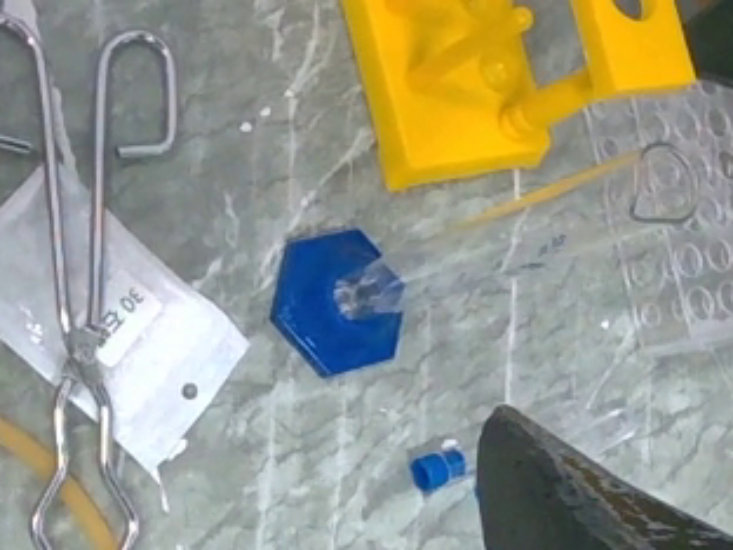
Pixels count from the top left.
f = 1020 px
pixel column 29, row 229 range from camera:
0.330 m
pixel column 419, row 511 range from camera:
0.385 m
depth to pixel column 377, row 297:
0.371 m
pixel column 377, row 297 distance from pixel column 419, row 511:
0.084 m
pixel column 118, row 391 camera range:
0.333 m
range to pixel column 175, row 499:
0.338 m
